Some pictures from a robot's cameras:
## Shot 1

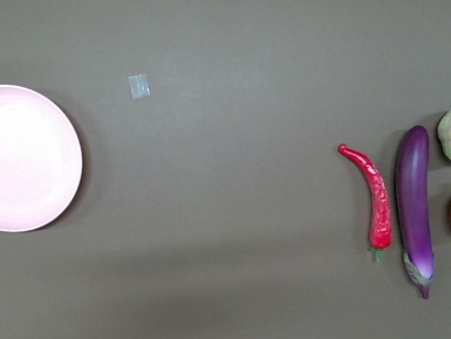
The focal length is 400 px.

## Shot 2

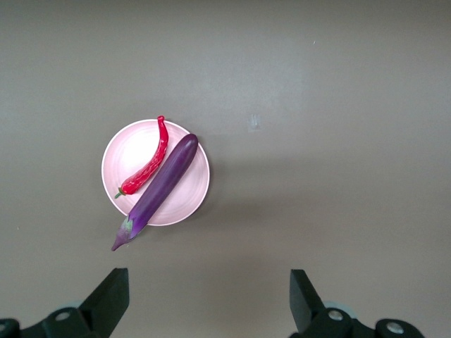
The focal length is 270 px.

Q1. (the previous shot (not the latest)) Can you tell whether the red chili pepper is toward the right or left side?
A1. right

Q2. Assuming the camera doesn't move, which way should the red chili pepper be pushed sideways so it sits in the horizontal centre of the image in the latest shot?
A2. right

